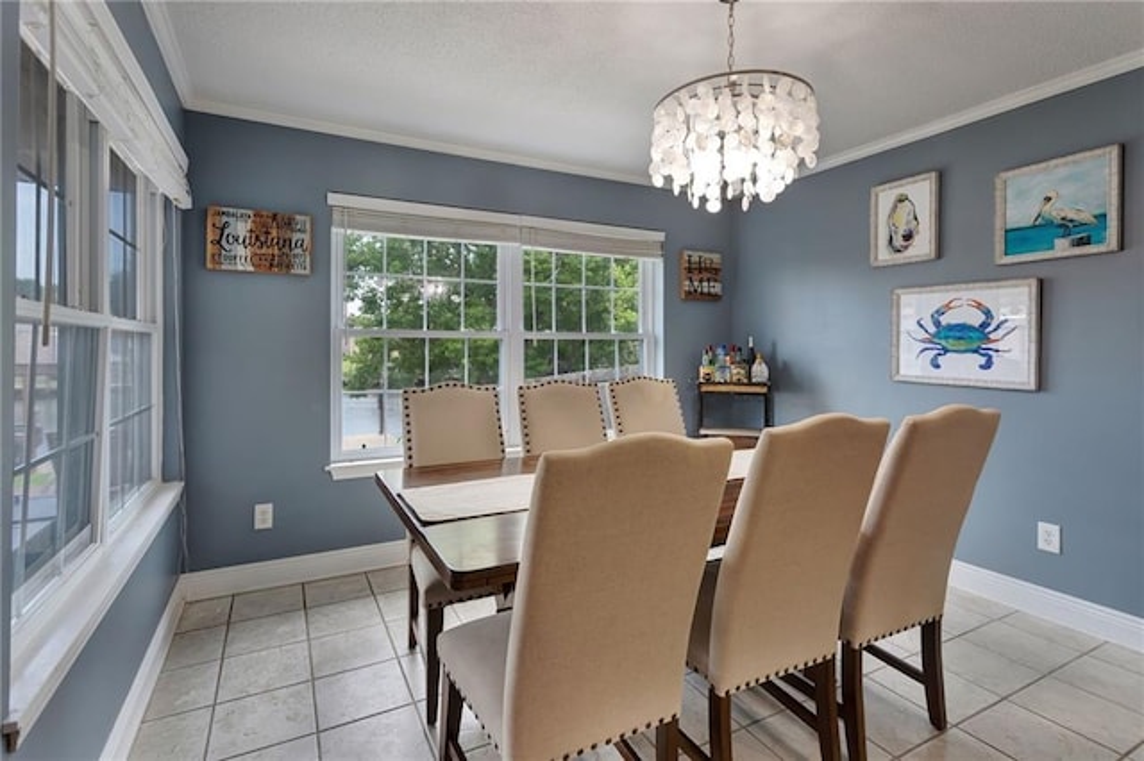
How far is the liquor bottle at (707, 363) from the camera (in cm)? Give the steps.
Edges: (707, 345), (707, 382)
True size ≈ 26.4 cm
Size in pixels = 382 - 345 = 37 px
Focal length ≈ 570 px
Distance = focal length × true size / size in pixels = 570 × 26.4 / 37 = 406.7 cm
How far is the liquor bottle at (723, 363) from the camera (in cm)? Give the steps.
Edges: (722, 344), (722, 382)
True size ≈ 26.6 cm
Size in pixels = 382 - 344 = 38 px
Distance = focal length × true size / size in pixels = 570 × 26.6 / 38 = 399.0 cm
